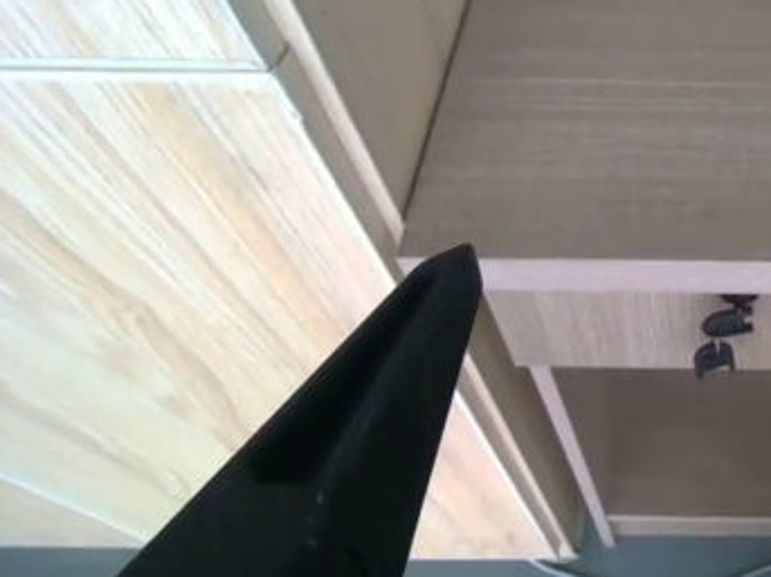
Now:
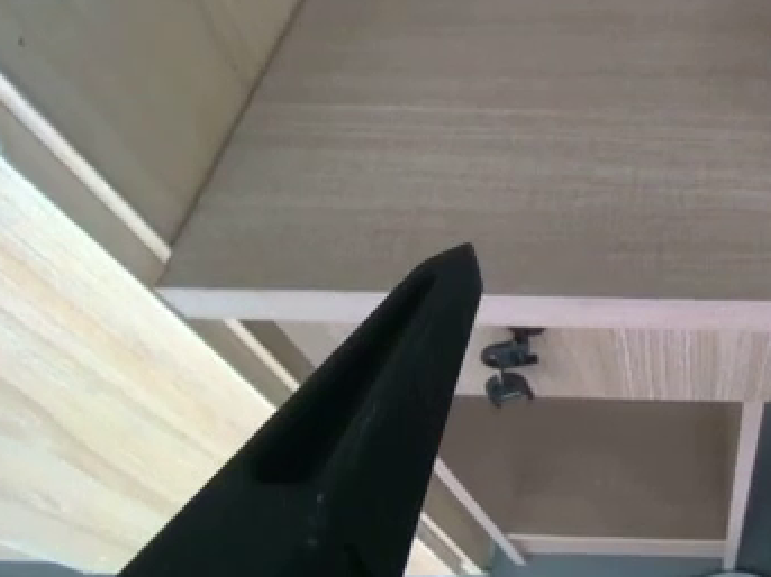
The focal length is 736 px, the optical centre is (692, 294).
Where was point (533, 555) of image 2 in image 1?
[624, 537]
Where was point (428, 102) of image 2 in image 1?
[627, 74]
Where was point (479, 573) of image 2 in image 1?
[571, 555]
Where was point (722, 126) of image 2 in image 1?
out of view
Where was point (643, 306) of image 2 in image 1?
out of view
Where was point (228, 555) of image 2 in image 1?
on the gripper
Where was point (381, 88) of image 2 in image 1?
[576, 61]
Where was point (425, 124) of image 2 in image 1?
[630, 96]
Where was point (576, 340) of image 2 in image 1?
out of view
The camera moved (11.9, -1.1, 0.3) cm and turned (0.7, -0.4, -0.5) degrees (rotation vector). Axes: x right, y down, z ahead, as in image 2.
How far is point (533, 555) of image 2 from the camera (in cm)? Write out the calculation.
Match in image 1: (624, 537)
Lens distortion: small
With the camera's turn undone = (624, 537) rotated by (-0.7, 0.4, 0.5) degrees = (627, 546)
Parallax in x = 627 − 533 = 94 px
Pixels from centre = 627 − 692 = -65 px
Depth = (focal length × move right − pixels from centre × move ahead) / parallax = (736 × 11.9 − (-65) × 0.3) / 94 = (8758.4 − (-19.5)) / 94 = 8777.9 / 94 = 93.4 cm
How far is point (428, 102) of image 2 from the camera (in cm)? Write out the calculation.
Match in image 1: (627, 74)
Lens distortion: small
With the camera's turn undone = (627, 74) rotated by (-0.7, 0.4, 0.5) degrees = (634, 83)
Parallax in x = 634 − 428 = 206 px
Pixels from centre = 634 − 692 = -58 px
Depth = (focal length × move right − pixels from centre × move ahead) / parallax = (736 × 11.9 − (-58) × 0.3) / 206 = (8758.4 − (-17.4)) / 206 = 8775.8 / 206 = 42.6 cm
